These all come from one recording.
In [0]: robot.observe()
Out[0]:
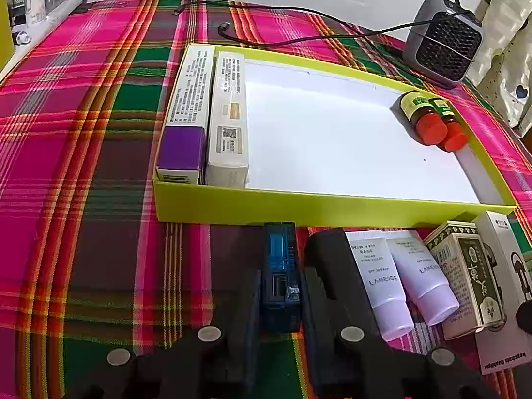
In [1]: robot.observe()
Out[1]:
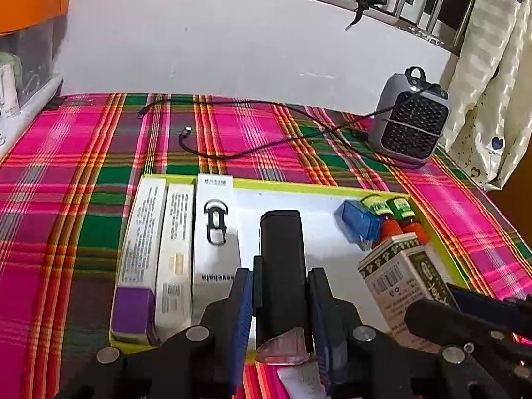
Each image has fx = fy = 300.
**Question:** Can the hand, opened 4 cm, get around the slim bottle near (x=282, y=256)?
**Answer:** Yes

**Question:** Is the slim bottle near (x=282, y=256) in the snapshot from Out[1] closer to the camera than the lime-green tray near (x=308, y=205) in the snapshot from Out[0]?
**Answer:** Yes

